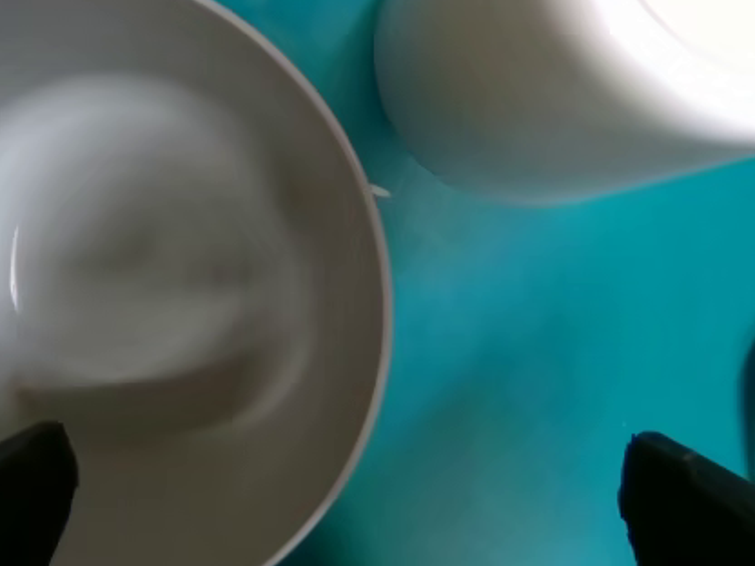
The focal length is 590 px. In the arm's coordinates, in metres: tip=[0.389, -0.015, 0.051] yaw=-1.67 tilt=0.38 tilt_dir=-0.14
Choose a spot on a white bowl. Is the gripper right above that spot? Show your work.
White bowl: at (68, 187)
Going straight down, the gripper lands at: (343, 429)
Error right in the image ≈ -0.067 m
Error up in the image ≈ 0.044 m
Image right, in the arm's axes = (cos(yaw), sin(yaw)) = (cos(-1.67), sin(-1.67)) = (-0.099, -0.995)
Image up, in the arm's axes = (-sin(yaw), cos(yaw)) = (0.995, -0.099)
Move = error right × image right + error up × image up = -0.067 × (-0.099, -0.995) + 0.044 × (0.995, -0.099) = (0.050, 0.062) m
Goal = tip + move = (0.389, -0.015) + (0.050, 0.062) = (0.439, 0.047) m
Distance to move = √(0.050² + 0.062²) = 0.080 m
Lined up (within 0.02 m)? 0.080 ≥ 0.02, so no
